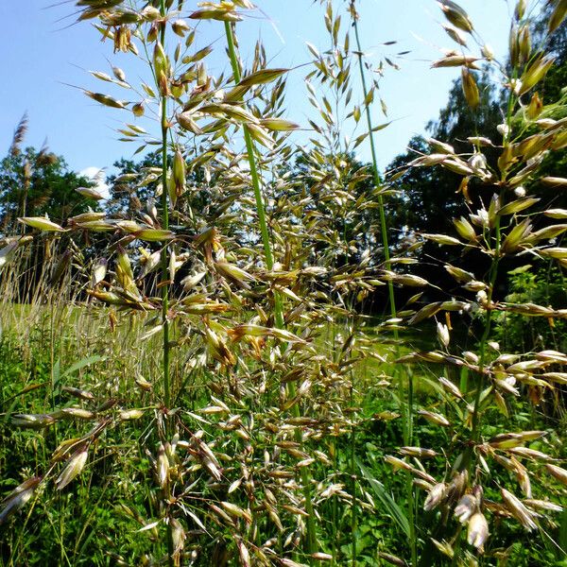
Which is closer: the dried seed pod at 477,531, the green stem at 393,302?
dried seed pod
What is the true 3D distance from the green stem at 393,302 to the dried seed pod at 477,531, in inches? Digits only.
5.1
